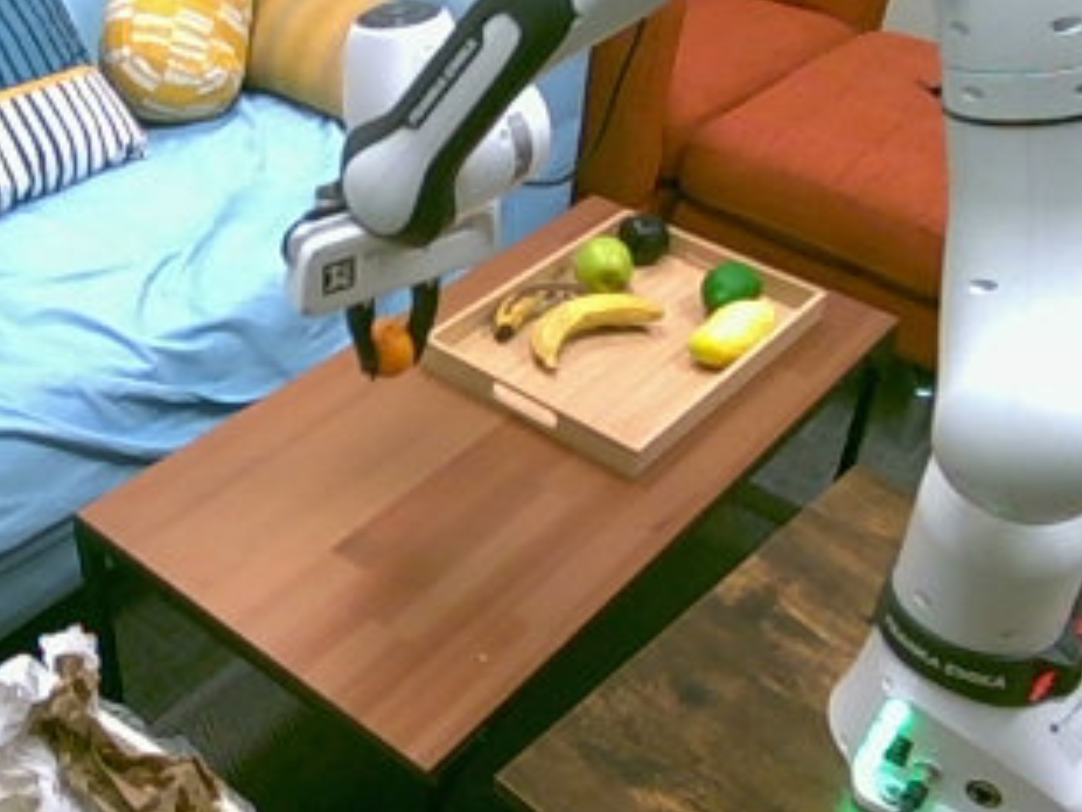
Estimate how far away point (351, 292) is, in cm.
118.7
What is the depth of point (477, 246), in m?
1.23
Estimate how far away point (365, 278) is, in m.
1.19
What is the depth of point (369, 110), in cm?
108.5
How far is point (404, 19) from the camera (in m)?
1.06
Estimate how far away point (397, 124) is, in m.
0.98
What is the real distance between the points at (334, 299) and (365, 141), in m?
0.21
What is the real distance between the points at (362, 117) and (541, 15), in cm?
23.9
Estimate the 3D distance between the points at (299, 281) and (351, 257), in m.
0.05
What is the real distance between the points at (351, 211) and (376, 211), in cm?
14.7
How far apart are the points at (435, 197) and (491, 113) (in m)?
0.08
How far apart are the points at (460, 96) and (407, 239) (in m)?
0.12
